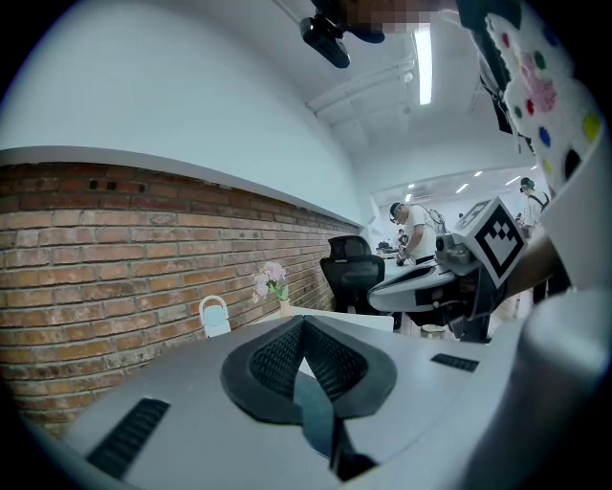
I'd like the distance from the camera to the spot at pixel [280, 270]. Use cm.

About 57 centimeters.

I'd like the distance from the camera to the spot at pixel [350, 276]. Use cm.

About 96 centimeters.

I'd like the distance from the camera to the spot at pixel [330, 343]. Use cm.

About 8 centimeters.

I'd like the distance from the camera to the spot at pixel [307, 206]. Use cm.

About 112 centimeters.

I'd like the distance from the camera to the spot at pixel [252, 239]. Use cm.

About 75 centimeters.

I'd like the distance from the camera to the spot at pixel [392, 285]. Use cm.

About 15 centimeters.

